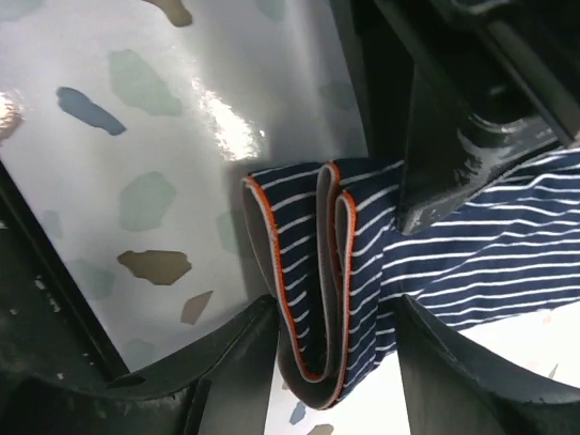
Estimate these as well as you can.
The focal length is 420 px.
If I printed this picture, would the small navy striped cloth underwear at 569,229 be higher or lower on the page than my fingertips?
The small navy striped cloth underwear at 569,229 is higher in the picture.
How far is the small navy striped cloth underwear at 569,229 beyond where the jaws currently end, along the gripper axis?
5.1 cm forward.
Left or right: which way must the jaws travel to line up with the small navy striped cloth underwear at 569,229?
The small navy striped cloth underwear at 569,229? right.
